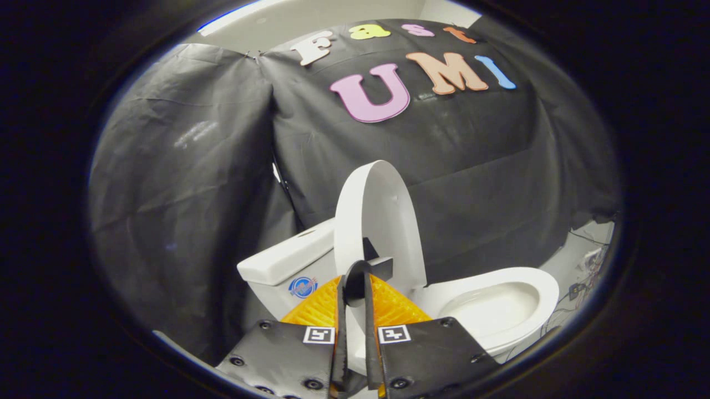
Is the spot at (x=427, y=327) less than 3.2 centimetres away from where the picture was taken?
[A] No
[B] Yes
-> [A] No
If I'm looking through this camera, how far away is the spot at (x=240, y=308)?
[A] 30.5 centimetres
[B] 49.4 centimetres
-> [A] 30.5 centimetres
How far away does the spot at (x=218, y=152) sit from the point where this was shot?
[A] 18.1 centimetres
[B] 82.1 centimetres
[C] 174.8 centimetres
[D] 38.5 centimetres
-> [D] 38.5 centimetres
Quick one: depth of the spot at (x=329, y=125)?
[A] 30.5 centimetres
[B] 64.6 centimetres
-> [B] 64.6 centimetres
